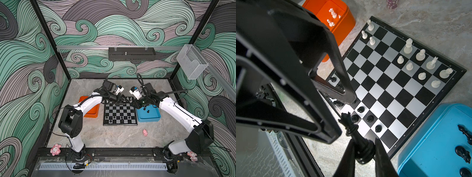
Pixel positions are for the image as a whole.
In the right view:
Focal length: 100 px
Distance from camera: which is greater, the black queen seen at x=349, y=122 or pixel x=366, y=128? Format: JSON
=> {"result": "pixel x=366, y=128"}
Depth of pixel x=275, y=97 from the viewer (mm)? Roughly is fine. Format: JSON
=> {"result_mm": 449}
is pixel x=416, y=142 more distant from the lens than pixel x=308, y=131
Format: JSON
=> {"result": true}
